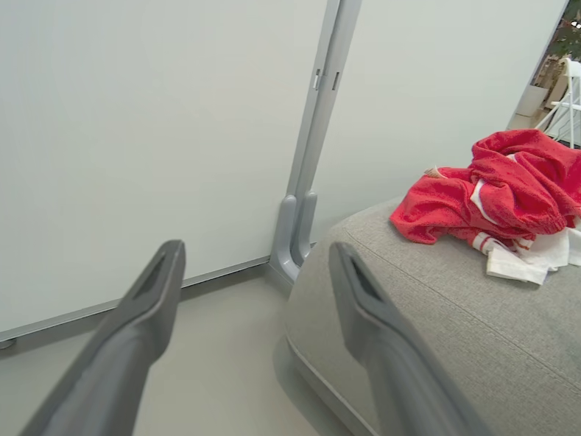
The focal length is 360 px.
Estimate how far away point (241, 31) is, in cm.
55.1
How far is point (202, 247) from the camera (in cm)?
73.2
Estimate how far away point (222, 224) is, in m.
0.734
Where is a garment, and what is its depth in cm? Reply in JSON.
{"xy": [500, 202], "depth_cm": 39.7}
